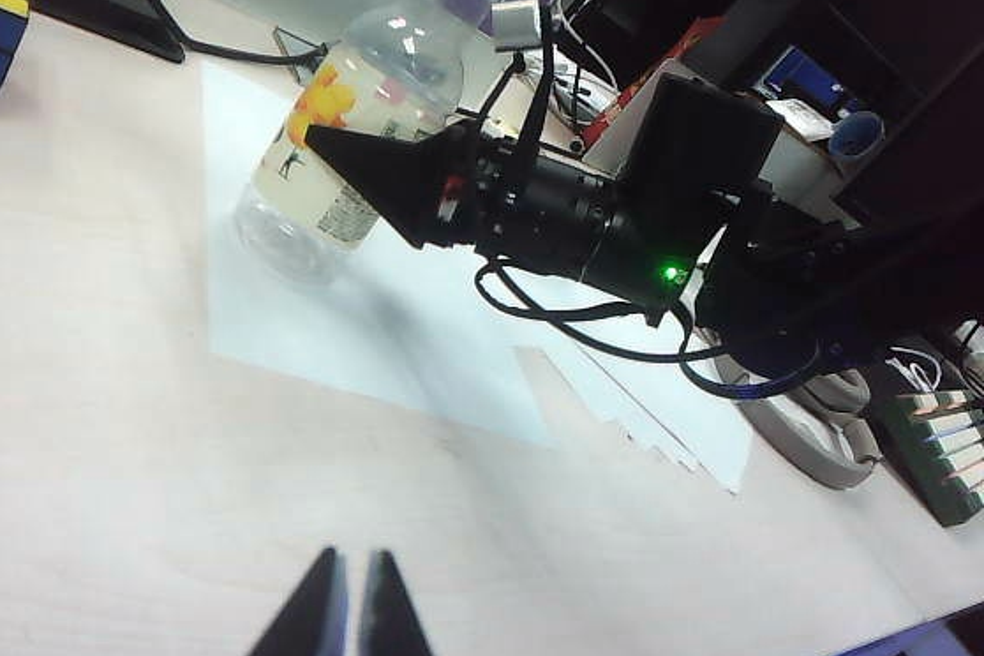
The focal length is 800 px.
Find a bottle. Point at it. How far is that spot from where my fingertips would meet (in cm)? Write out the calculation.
Where the fingertips would meet: at (356, 562), depth: about 9.5 cm
Bottle: at (390, 82), depth: about 37.7 cm
Forward = object depth - fingertip depth = 37.7 - 9.5 = 28.2 cm
Right of the fingertips: about -1.2 cm
Down from the fingertips: about -11.3 cm
Total distance = sqrt(forward^2 + right^2 + down^2) = sqrt(28.2^2 + (-1.2)^2 + (-11.3)^2) = 30.4 cm
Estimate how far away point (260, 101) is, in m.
0.581
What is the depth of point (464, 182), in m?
0.371
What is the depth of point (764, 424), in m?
0.663
